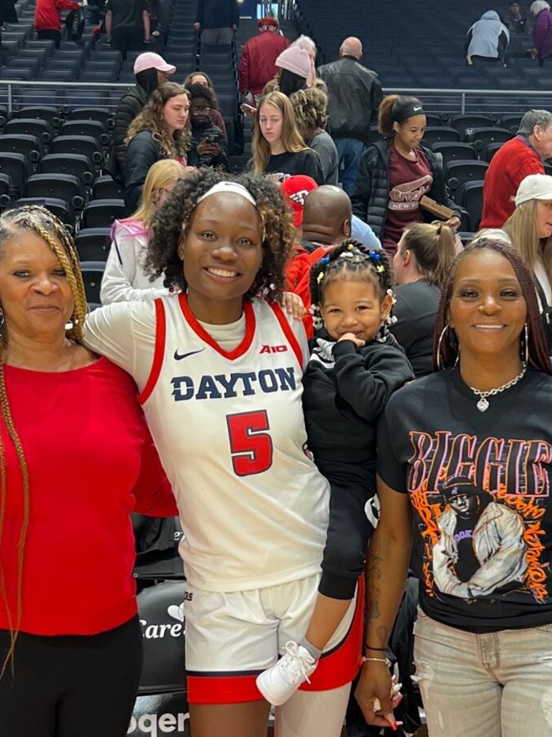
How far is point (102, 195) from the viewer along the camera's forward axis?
8.87m

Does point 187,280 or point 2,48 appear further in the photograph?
point 2,48

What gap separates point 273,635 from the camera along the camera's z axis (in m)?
2.60

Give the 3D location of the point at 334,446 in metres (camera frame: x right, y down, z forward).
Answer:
(0.11, 0.15, 2.64)

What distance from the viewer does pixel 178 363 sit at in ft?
8.49

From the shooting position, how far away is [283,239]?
8.93 feet

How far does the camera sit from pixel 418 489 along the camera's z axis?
255 centimetres

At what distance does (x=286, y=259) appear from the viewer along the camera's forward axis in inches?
108

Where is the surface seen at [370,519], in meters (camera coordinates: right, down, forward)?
(0.19, 0.30, 2.73)

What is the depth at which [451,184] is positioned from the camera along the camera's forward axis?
878 centimetres

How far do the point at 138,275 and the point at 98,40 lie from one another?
36.3 feet

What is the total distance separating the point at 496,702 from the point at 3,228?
1.29m

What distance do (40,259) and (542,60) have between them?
1323 centimetres

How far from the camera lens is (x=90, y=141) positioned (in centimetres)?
987

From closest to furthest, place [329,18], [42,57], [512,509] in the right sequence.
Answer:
[512,509] < [42,57] < [329,18]

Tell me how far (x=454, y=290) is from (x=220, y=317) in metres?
0.45

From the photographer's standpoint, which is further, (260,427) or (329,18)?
(329,18)

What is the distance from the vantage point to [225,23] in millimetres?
13920

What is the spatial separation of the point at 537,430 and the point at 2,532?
0.99 meters

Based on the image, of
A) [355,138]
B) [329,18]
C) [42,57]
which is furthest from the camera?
[329,18]

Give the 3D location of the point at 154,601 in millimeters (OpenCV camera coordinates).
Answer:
(-347, 663, 3880)

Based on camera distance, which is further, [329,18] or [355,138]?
[329,18]

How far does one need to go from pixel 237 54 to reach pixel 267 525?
40.0 feet
